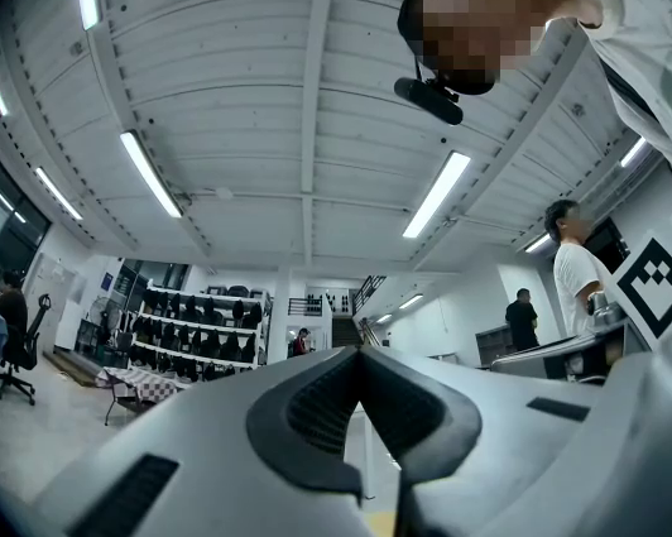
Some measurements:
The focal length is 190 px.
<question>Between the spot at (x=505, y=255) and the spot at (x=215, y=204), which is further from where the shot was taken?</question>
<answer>spot at (x=505, y=255)</answer>
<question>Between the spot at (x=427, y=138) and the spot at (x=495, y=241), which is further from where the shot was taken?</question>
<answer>spot at (x=495, y=241)</answer>
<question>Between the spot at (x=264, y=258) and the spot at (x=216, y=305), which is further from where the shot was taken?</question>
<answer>spot at (x=264, y=258)</answer>
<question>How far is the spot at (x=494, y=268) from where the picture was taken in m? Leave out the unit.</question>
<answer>2.84</answer>
